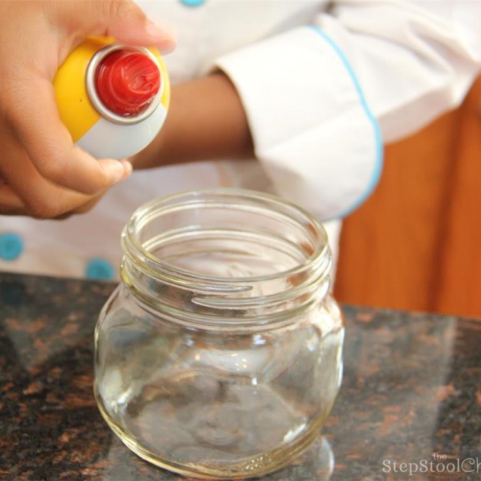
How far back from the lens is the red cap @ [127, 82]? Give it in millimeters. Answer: 467 mm.
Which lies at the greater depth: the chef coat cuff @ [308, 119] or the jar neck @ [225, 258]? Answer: The chef coat cuff is farther.
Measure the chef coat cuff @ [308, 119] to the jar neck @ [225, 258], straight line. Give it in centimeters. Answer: 13.4 cm
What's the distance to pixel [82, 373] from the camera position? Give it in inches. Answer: That's 22.2 in.
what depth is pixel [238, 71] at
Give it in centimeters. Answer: Maybe 67.3 cm.
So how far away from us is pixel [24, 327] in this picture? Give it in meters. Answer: Somewhere near 0.597 m.
